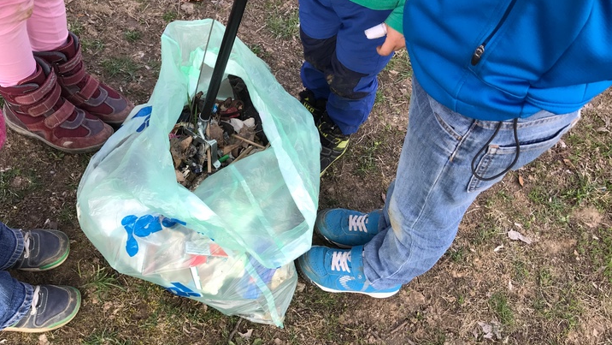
**Question:** Please report the distance between the lens and the surface at 96,282.
(A) 1173 mm
(B) 248 mm
(C) 539 mm
(D) 114 mm
**Answer:** A

**Question:** What depth would a depth sensor at the camera report for the child's brown boot located at 50,114?
(A) 1237 mm
(B) 349 mm
(C) 657 mm
**Answer:** A

**Question:** How far is the green and black sneaker located at 330,142 from where the picture was taken?
(A) 1312 mm
(B) 3448 mm
(C) 2127 mm
**Answer:** A

**Question:** What's the distance to the green plastic garbage bag located at 226,207 from the camera position?
(A) 544 mm
(B) 1013 mm
(C) 1888 mm
**Answer:** B

